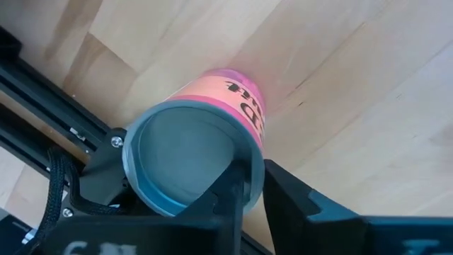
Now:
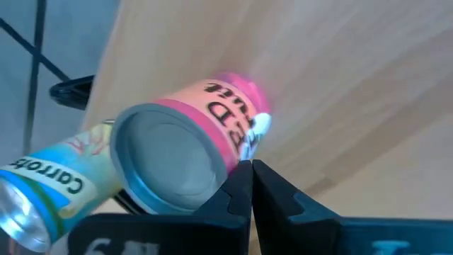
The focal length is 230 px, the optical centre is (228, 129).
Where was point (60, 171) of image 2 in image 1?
out of view
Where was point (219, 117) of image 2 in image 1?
moved
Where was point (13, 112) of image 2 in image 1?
out of view
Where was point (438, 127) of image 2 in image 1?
out of view
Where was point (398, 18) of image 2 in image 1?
out of view
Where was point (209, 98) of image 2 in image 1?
moved
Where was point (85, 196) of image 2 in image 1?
out of view
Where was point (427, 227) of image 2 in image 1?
on the gripper
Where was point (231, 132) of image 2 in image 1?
moved
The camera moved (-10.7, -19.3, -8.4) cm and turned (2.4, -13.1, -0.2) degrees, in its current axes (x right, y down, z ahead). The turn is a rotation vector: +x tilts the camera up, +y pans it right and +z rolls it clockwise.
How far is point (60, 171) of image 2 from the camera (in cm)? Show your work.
Match in image 1: out of view, so can't triangulate
Estimated depth: about 16.1 cm
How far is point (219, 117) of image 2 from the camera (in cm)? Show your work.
Match in image 1: it moved, so can't triangulate
Estimated depth: about 11.4 cm
